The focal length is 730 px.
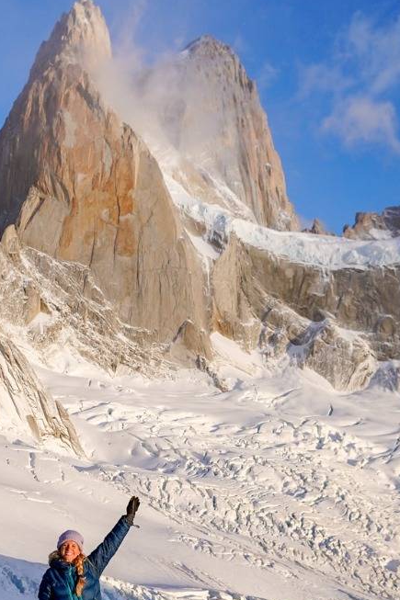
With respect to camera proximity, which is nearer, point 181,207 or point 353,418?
point 353,418

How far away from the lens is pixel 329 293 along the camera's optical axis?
253 ft

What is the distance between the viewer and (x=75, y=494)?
99.2 ft

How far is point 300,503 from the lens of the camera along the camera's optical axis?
129 ft

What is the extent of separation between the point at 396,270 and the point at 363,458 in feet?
113

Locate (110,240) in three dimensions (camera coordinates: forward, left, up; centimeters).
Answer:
(6729, 825, 537)

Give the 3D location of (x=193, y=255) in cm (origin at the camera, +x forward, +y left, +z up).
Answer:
(7117, 81, 406)

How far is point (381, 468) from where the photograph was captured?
46.2m

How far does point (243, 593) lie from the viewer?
2701cm

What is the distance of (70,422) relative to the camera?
41665 millimetres

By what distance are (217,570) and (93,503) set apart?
19.0ft

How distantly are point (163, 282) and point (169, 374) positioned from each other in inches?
393

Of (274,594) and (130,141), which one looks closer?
(274,594)

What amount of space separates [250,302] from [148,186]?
15.3m

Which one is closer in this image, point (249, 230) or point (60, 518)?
point (60, 518)

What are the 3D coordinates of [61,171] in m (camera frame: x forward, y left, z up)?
(69.53, 13.20, 12.05)

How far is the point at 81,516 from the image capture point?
1087 inches

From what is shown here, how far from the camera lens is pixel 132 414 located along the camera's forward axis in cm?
4692

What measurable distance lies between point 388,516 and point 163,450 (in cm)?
1278

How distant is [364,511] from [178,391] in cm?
1972

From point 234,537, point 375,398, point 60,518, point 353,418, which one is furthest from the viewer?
point 375,398

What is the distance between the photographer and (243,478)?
40.1 m

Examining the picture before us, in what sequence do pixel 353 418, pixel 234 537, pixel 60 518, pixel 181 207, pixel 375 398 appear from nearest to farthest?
pixel 60 518
pixel 234 537
pixel 353 418
pixel 375 398
pixel 181 207
